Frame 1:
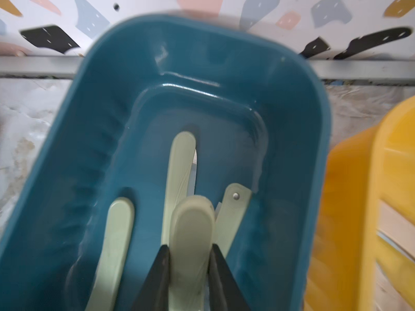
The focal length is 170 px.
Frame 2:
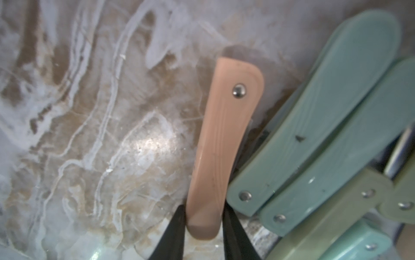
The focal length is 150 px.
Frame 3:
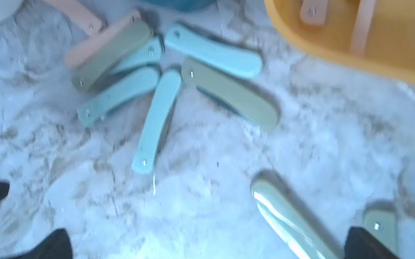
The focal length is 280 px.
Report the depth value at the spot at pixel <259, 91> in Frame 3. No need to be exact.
25 cm.
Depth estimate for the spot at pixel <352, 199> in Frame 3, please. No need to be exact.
23 cm.
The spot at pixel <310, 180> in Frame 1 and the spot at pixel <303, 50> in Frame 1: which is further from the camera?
The spot at pixel <303, 50> in Frame 1.
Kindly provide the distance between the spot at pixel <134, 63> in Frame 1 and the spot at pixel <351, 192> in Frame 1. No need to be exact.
18 cm.
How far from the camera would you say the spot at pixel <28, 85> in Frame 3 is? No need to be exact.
32 cm.
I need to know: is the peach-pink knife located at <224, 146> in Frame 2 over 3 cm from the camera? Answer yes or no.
Yes.
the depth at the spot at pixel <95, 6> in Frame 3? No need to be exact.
29 cm.
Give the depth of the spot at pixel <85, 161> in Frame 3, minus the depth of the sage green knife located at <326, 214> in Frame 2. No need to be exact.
22 cm.
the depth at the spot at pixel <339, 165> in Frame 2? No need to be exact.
7 cm.
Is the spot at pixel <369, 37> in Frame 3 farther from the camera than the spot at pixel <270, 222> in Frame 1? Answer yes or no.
Yes.
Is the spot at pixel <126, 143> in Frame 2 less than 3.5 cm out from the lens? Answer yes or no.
No.
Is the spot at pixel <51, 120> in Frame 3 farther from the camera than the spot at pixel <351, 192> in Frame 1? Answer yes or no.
Yes.
